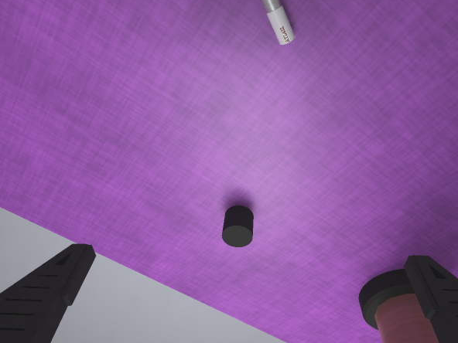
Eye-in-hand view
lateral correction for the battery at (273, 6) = right
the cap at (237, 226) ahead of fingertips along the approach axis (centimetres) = 11.5
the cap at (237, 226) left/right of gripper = left
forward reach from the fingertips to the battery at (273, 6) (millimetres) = 137
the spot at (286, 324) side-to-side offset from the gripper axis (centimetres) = right by 4.3
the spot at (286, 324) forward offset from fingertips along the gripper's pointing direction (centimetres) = 13.1
